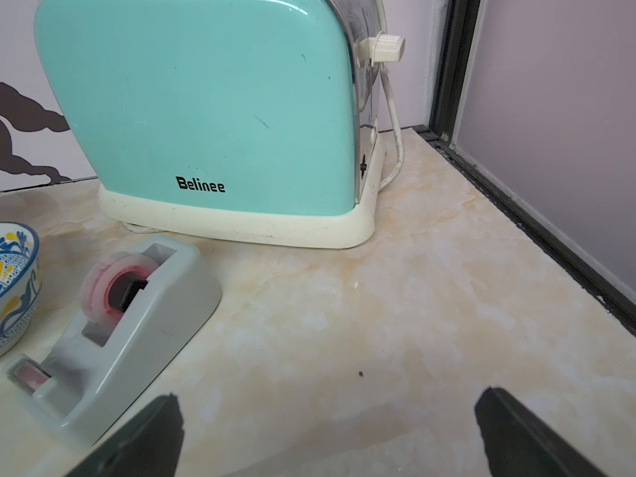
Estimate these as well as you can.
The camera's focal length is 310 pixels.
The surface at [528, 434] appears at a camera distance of 72 mm.
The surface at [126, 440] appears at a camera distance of 77 mm.
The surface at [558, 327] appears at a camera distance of 215 mm.
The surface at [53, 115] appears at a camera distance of 400 mm.
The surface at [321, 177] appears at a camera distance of 245 mm.
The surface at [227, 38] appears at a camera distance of 198 mm.
